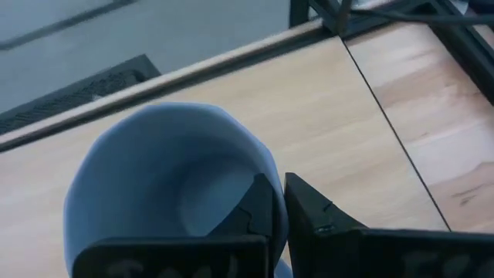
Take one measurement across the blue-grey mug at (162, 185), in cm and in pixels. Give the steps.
Actual span ~ 8.4 cm
Edge pixels: (68, 192), (278, 178)
Apparent span = sqrt((278 - 68)**2 + (192 - 178)**2) = 210 px
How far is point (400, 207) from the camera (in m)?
0.192
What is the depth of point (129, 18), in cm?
153.4
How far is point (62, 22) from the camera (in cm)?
160.3
